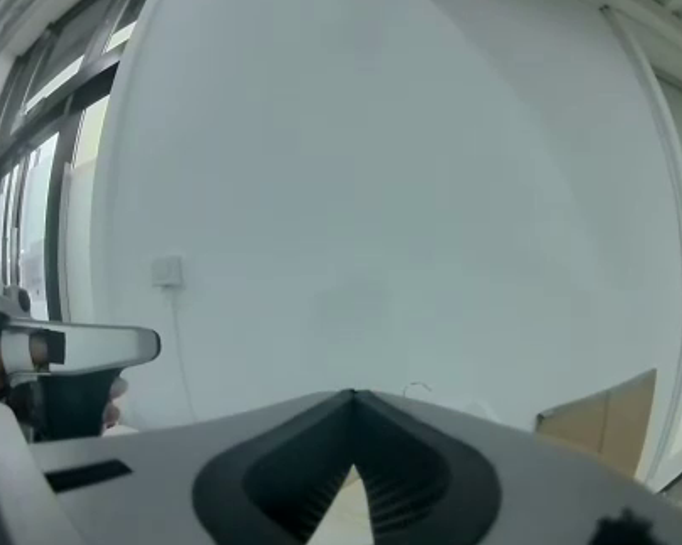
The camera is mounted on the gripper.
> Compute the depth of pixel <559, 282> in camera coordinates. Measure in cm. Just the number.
57.2
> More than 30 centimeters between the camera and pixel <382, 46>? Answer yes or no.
Yes
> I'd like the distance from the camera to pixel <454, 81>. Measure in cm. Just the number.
58.9
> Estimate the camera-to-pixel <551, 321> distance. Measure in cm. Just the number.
57.6
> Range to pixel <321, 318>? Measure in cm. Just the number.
63.3
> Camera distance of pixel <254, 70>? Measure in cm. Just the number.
64.3
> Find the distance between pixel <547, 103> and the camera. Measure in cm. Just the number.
56.2
